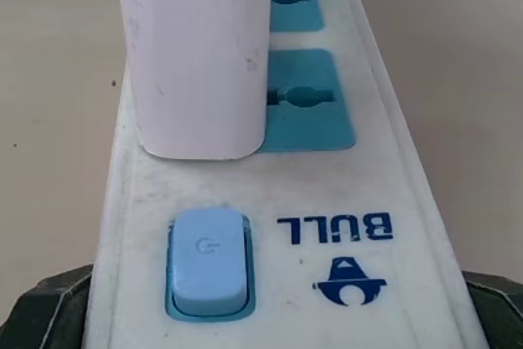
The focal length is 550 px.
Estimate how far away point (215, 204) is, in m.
0.087
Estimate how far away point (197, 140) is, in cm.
9.0
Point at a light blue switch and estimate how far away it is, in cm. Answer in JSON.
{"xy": [207, 264], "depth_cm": 7.7}
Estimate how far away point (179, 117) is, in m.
0.088
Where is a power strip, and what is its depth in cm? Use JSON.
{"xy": [374, 303], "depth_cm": 7.6}
